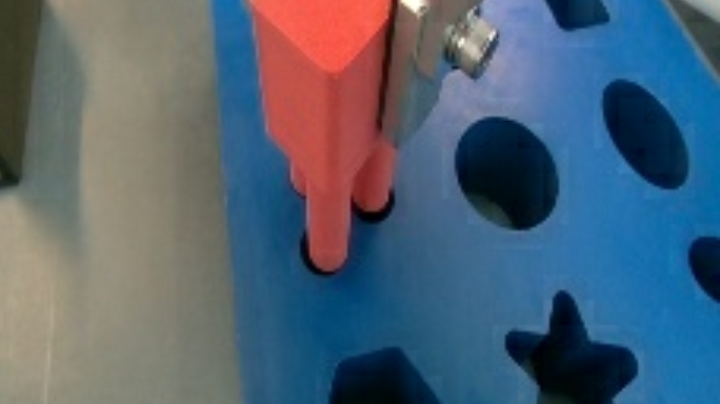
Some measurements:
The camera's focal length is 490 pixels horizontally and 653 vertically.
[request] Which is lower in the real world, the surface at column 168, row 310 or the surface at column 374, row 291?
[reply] The surface at column 168, row 310
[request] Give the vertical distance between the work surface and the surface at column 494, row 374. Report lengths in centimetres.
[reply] Roughly 4.8 cm
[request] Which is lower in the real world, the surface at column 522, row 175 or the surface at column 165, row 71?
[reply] The surface at column 165, row 71
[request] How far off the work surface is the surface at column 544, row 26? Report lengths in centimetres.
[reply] Roughly 4.7 cm
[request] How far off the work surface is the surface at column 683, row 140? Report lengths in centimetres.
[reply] Roughly 4.6 cm
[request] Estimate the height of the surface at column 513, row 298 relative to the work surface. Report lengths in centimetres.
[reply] Roughly 4.8 cm
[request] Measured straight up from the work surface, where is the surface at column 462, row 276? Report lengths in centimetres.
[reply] Roughly 4.8 cm
